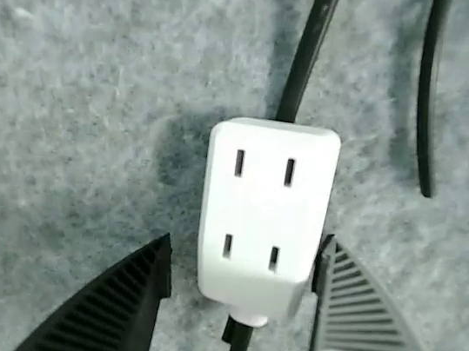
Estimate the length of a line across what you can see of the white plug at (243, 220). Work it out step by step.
Physical size ≈ 2.9 cm
Edges: (201, 214), (321, 232)
Size in pixels = √((321 − 201)² + (232 − 214)²) = 121 px
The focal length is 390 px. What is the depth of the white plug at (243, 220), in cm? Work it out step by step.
Depth = focal length × physical size / size in pixels = 390 × 2.9 / 121 = 9.3 cm
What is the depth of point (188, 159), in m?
0.12
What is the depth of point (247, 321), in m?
0.11
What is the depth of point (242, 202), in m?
0.10
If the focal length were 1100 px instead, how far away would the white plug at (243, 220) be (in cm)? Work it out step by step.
Depth = focal length × physical size / size in pixels = 1100 × 2.9 / 121 = 26.4 cm
